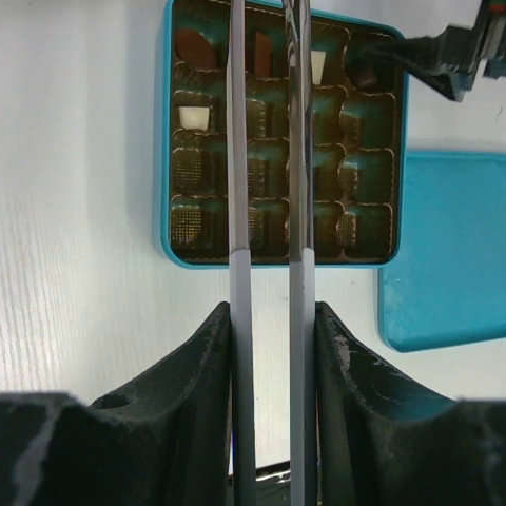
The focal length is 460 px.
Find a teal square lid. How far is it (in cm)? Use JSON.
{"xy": [458, 276], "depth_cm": 44.6}
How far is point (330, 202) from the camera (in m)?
0.348
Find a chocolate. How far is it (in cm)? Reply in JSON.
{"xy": [193, 47], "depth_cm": 30.4}
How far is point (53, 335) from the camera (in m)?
0.321
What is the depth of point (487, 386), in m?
0.474
